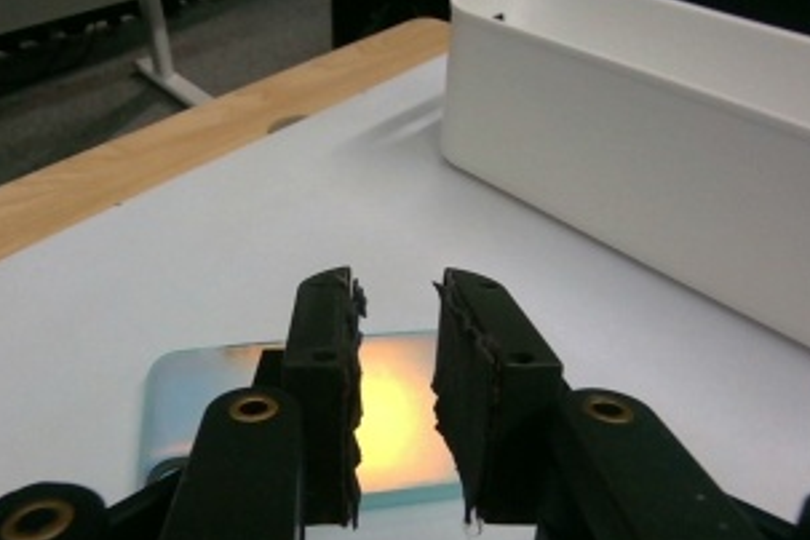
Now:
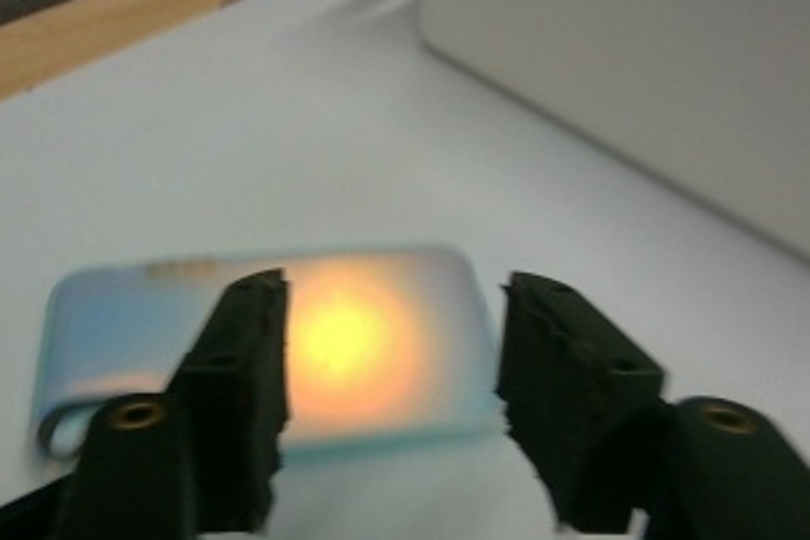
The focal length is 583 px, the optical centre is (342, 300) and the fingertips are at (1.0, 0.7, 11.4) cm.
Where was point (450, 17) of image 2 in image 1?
[465, 134]
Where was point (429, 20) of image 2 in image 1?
[447, 137]
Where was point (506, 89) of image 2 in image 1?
[517, 196]
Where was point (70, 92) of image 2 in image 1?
[152, 205]
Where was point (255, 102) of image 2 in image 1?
[304, 212]
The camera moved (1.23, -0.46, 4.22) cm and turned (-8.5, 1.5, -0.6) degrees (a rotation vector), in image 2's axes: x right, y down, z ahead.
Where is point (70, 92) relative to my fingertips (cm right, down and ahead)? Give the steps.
Match in image 1: (152, 205)
Lens distortion: small
Corrected for the turn = (152, 205) rotated by (8.5, -1.5, 0.6) degrees = (129, 110)
Disparity in x = 129 - 70 = 59 px
Pixels from centre = 129 - 342 = -213 px
Depth = (focal length * move right - pixels from centre * move ahead) / disparity = (583 * 1.23 - (-213) * 4.22) / 59 = (717.09 - (-898.86)) / 59 = 1615.95 / 59 = 27.4 cm
Right of the camera = (x - centre x) * depth / focal length = (70 - 342) * 27.4 / 583 = -12.8 cm
Down from the camera = (y - centre y) * depth / focal length = (92 - 300) * 27.4 / 583 = -9.8 cm
From the fingertips = (right, down, depth) - fingertips = (-12.8, -9.8, 27.4) - (1.0, 0.7, 11.4) = (-13.8, -10.5, 16.0) cm
Between the fingers? no
